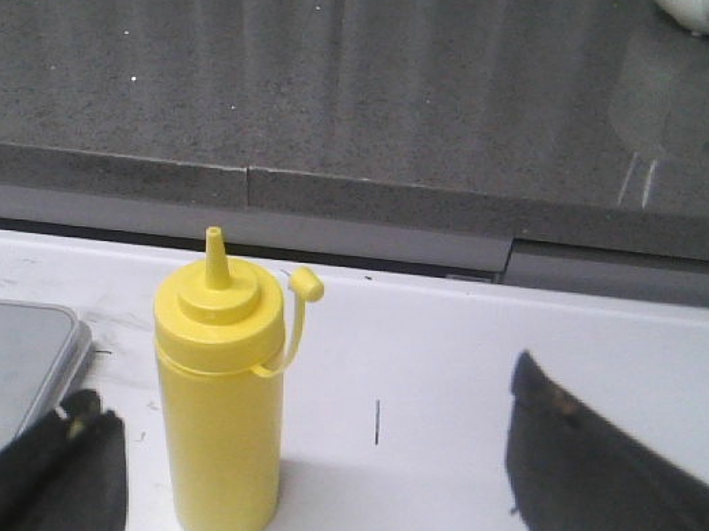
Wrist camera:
1. Does the bottle located at x=218, y=306 appear on the left or right relative to the tool tip?
left
2. Does the TCP fall short of the bottle located at x=218, y=306 after 100 mm along its heading? (Y/N)
Y.
